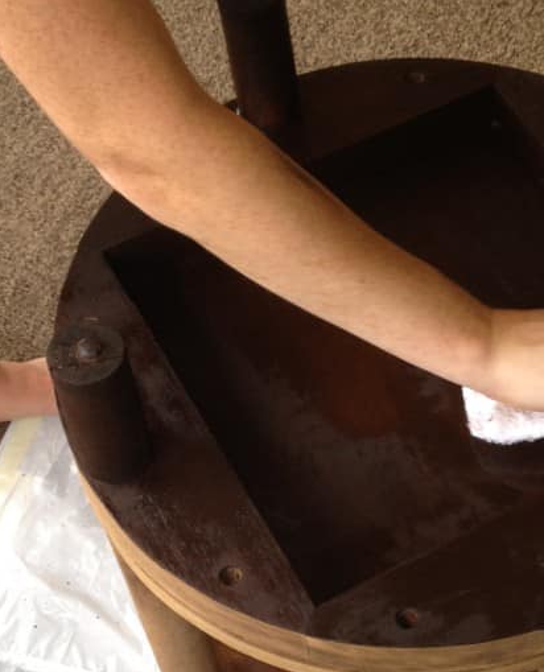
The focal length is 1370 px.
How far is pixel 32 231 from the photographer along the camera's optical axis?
1.25 m

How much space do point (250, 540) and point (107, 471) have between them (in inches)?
2.8

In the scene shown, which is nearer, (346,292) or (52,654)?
(346,292)

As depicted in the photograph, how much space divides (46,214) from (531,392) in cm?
75

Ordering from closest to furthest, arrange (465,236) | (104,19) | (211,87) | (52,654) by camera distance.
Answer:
(104,19) → (465,236) → (52,654) → (211,87)

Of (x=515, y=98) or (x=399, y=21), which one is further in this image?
(x=399, y=21)

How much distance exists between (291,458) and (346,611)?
125mm

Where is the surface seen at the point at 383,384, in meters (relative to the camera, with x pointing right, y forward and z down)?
(0.06, 0.69, 0.02)

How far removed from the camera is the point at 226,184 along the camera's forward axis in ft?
1.74

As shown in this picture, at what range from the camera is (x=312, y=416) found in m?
0.68

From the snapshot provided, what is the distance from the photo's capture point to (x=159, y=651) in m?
0.71

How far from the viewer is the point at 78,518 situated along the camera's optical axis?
3.43 ft

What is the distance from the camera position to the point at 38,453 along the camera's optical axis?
1.09 metres

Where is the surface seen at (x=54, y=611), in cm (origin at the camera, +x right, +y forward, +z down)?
(-16, 100, 20)

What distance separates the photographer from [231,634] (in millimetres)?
592

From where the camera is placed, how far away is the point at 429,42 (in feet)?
4.30

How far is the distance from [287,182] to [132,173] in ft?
0.20

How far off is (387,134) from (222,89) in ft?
1.88

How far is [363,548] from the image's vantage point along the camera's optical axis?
24.7 inches

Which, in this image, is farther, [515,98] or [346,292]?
[515,98]

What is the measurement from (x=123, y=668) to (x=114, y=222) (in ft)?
1.27

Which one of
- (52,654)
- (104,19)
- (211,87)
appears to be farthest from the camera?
(211,87)

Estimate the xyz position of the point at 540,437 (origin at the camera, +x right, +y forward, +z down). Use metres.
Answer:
(0.13, 0.65, 0.05)
